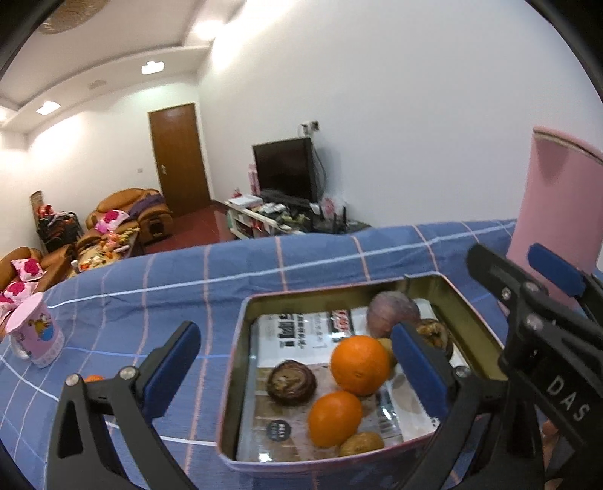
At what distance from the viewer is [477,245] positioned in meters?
0.091

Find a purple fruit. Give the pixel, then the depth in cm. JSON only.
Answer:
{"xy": [388, 313], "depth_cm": 17.6}

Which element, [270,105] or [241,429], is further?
[270,105]

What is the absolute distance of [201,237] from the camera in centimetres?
278.6

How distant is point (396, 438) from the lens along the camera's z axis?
0.113 meters

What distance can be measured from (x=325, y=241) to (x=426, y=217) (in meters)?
0.981

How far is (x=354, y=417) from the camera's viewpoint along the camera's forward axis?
4.61 inches

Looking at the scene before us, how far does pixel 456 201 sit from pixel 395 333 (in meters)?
1.033

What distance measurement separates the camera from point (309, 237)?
0.278 meters

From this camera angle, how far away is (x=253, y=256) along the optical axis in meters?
0.263

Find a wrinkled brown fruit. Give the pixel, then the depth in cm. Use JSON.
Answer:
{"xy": [290, 381], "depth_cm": 15.1}

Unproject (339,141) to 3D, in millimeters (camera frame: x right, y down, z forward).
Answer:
(278, -729, 1292)

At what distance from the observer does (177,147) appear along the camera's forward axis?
3.426m

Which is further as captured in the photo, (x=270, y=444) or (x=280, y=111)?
(x=280, y=111)

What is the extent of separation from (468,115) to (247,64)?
2.175 metres

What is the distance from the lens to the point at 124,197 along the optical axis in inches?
112.13

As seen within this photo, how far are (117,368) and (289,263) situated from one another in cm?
24.1

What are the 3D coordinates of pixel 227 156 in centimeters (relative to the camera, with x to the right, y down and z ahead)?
(-93.6, -141.3, 291.0)

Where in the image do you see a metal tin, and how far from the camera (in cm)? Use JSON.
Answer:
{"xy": [320, 298], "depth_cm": 21.7}

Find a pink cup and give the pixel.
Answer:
[36, 332]

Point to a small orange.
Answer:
[92,378]

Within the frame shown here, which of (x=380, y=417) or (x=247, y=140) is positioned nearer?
(x=380, y=417)
